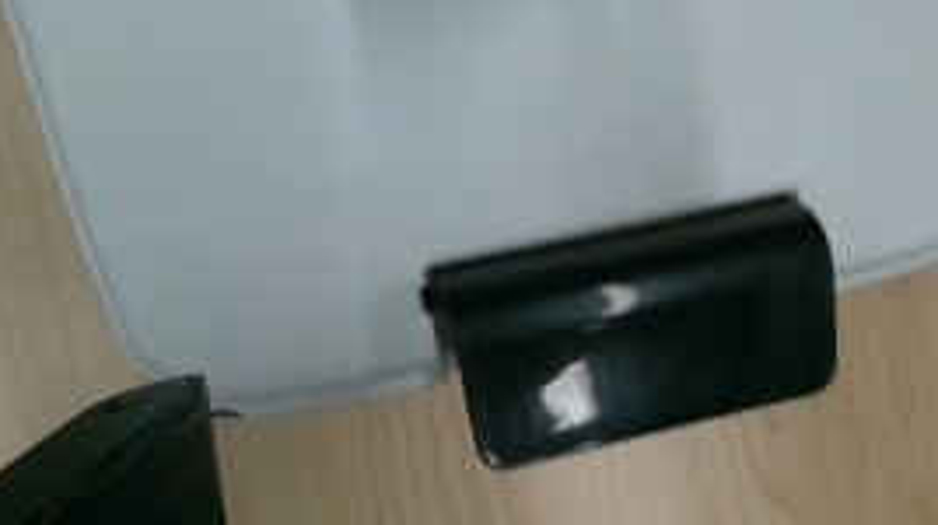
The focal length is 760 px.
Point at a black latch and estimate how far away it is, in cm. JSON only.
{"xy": [631, 334], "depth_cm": 12.7}
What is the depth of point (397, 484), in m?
0.283
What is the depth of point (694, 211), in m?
0.135
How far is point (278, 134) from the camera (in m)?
0.123
